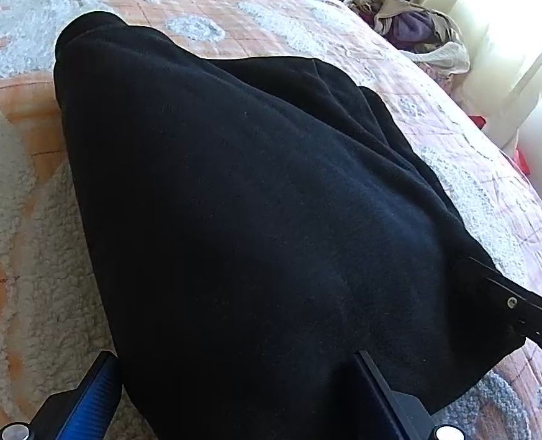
* **measured depth of the spot at pixel x=423, y=349 (millimeters):** 137
* **measured depth of the spot at pixel x=436, y=249 (millimeters):** 173
* **measured depth of the spot at pixel x=228, y=14 (millimeters):** 409
* **measured depth of the spot at pixel x=81, y=49 (millimeters):** 164
* **measured depth of the spot at pixel x=451, y=26 (millimeters):** 1355
* **measured depth of the spot at pixel x=503, y=337 (millimeters):** 156
* **the spot at pixel x=505, y=267 depth (millimeters):** 281
